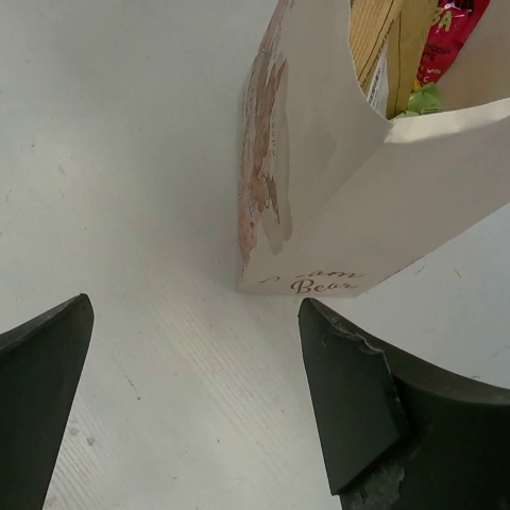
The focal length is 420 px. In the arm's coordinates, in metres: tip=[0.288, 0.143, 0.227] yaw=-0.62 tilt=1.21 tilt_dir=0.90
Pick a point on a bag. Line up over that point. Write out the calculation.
Bag: pixel (351, 193)
Spot straight below the gripper: (170, 360)
Offset right in the picture ≈ 0.057 m
Offset up in the picture ≈ 0.043 m
Picture right, in the arm's axes = (cos(yaw), sin(yaw)) = (cos(-0.62), sin(-0.62)) = (0.814, -0.581)
Picture up, in the arm's axes = (-sin(yaw), cos(yaw)) = (0.581, 0.814)
Move = offset right · picture right + offset up · picture up = 0.057 · (0.814, -0.581) + 0.043 · (0.581, 0.814) = (0.071, 0.002) m
Target = tip + move = (0.288, 0.143) + (0.071, 0.002) = (0.359, 0.145) m
Length of the move = √(0.071² + 0.002²) = 0.071 m
Lined up before moving (within 0.02 m)? 0.071 ≥ 0.02, so no
